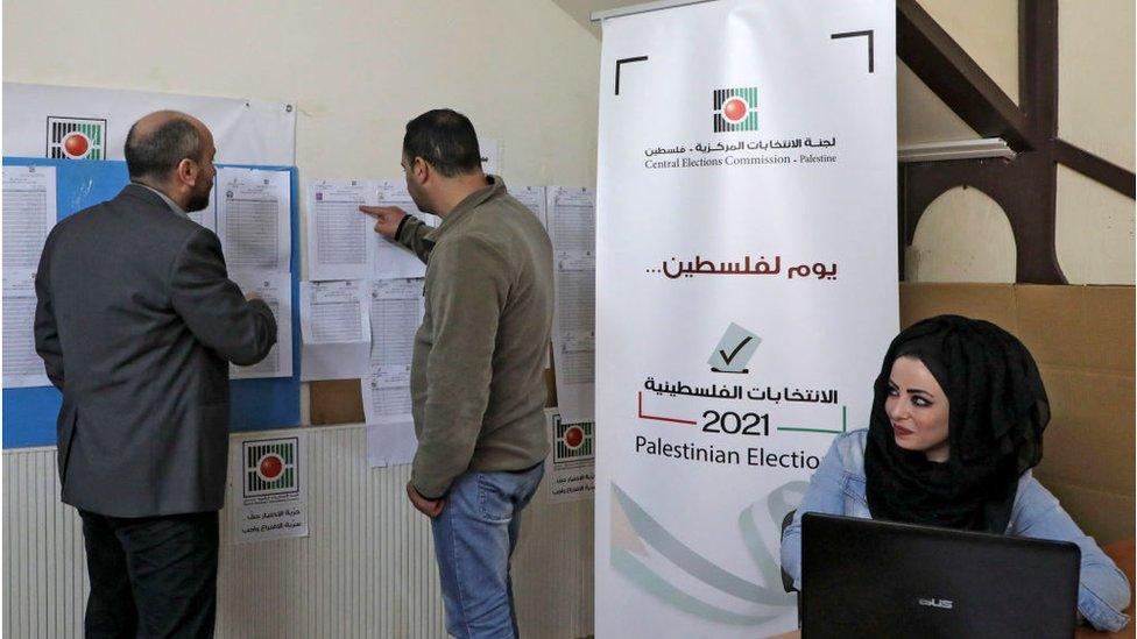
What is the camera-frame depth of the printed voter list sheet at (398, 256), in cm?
291.4
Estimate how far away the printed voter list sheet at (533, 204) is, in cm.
312.9
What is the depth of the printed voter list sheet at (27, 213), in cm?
245.3
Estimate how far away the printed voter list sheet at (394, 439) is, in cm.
294.1
